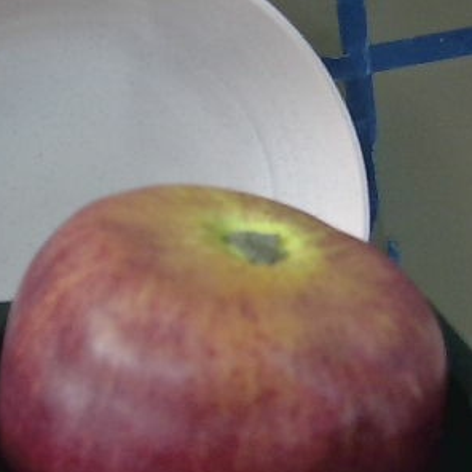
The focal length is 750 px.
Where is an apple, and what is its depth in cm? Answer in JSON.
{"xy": [220, 365], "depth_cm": 10.5}
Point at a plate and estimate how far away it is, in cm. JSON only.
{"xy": [35, 72], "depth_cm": 26.3}
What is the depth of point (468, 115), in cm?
27.3
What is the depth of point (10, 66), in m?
0.263
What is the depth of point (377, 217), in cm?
28.2
